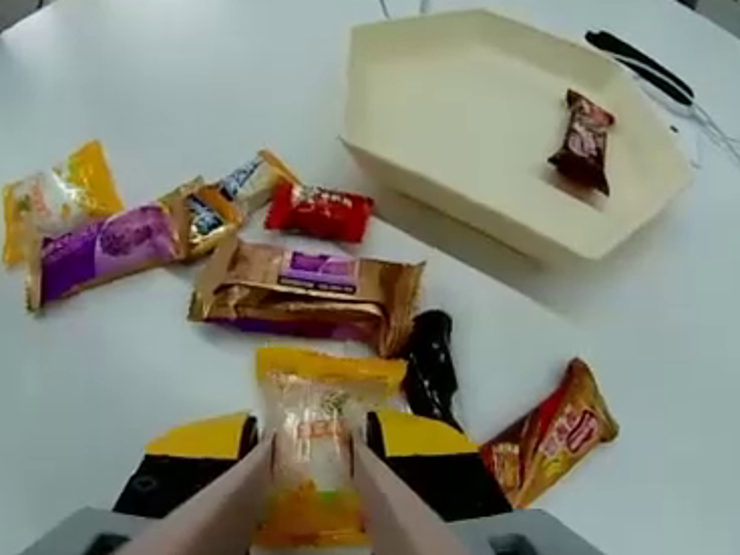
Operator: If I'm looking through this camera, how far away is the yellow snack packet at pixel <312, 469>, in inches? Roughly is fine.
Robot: Around 4 in.
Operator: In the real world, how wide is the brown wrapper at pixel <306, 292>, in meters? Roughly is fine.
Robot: I'd put it at 0.03 m.
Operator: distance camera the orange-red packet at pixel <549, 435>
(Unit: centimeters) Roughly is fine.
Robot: Depth: 11 cm.
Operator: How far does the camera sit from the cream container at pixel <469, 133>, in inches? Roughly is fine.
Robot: The cream container at pixel <469, 133> sits about 9 in away.
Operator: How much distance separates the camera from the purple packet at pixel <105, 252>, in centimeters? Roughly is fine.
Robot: I'd say 16 cm.
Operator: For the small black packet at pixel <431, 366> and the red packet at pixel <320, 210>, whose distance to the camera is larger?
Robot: The red packet is the farther one.
